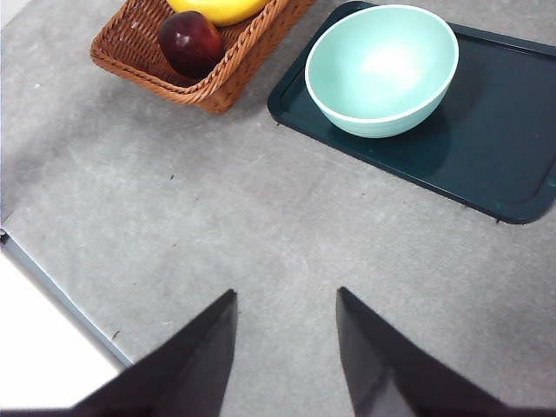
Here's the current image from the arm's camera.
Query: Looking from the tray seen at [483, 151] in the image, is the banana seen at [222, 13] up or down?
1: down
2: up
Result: 2
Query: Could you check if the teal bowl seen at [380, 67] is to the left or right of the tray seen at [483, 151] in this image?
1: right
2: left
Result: 2
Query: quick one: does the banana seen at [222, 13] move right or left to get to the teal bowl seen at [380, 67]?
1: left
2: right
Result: 2
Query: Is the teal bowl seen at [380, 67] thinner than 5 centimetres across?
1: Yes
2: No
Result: 2
